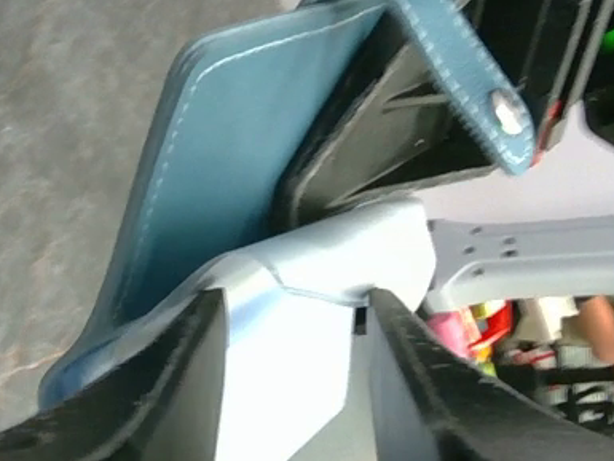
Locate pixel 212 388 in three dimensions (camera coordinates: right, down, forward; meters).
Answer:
(-0.016, 0.027, 0.120)

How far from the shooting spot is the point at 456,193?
879 millimetres

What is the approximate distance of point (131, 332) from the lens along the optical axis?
4.92 inches

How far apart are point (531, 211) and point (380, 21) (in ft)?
2.472

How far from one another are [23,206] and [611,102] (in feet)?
1.035

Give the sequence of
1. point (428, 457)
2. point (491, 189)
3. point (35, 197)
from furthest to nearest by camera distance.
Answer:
point (491, 189) → point (35, 197) → point (428, 457)

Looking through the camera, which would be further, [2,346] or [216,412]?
[2,346]

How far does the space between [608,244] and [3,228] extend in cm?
39.8

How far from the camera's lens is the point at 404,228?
17.0cm

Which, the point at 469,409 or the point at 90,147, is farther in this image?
the point at 90,147

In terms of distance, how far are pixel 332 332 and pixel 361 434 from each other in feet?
1.985

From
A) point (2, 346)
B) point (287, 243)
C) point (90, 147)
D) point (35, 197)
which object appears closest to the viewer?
point (287, 243)

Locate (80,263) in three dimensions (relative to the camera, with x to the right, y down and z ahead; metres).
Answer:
(-0.142, 0.021, 0.433)

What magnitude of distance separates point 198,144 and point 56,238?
0.340m

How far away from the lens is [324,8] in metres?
0.122

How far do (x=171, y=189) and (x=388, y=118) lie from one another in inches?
2.61

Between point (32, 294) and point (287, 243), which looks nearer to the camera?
point (287, 243)

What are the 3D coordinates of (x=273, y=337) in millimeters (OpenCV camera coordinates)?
(-7, 23, 147)

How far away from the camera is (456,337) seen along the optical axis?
908mm

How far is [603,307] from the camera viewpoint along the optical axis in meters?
1.549

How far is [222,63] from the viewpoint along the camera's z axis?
100 mm

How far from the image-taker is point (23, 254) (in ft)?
1.298

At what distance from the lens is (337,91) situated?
0.146 metres
